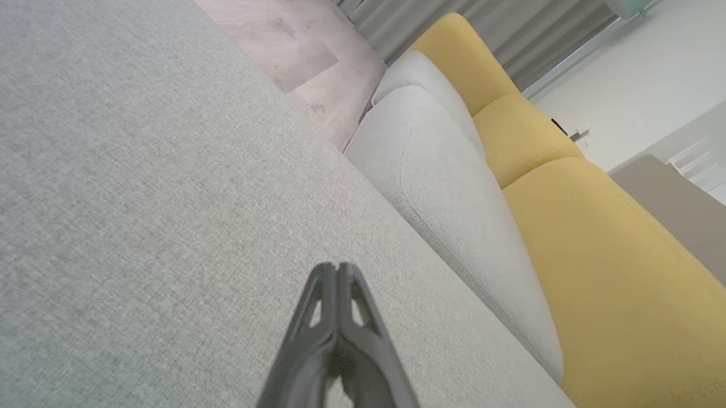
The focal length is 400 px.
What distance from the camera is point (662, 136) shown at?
1750 millimetres

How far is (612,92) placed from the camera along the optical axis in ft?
7.780

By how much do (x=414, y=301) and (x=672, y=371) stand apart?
2.260 ft

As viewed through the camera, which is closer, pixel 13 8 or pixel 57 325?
pixel 57 325

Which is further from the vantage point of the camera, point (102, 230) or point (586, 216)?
point (586, 216)

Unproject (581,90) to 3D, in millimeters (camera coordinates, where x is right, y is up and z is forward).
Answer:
(1388, 718, 2681)

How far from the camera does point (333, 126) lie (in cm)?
157.2

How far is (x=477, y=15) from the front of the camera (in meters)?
3.292

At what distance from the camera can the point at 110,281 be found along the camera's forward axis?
0.143 m

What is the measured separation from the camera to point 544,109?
2.861m

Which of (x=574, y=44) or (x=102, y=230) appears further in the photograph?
(x=574, y=44)

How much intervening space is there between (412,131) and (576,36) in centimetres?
299.9

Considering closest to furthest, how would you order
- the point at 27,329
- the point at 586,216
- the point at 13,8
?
the point at 27,329, the point at 13,8, the point at 586,216

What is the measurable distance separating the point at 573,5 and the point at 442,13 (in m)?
0.963

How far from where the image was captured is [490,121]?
7.946 feet

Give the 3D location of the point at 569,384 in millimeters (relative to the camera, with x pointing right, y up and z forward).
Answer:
(426, -372, 806)

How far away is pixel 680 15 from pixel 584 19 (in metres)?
0.784

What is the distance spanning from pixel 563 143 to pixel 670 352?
3.796ft

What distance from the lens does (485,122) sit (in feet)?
8.061

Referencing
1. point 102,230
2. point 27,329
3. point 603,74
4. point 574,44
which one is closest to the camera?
point 27,329

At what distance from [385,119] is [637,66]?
2021mm

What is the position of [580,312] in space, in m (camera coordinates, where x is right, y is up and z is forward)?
(0.509, -0.256, 0.939)

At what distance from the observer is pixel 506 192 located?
1.650m
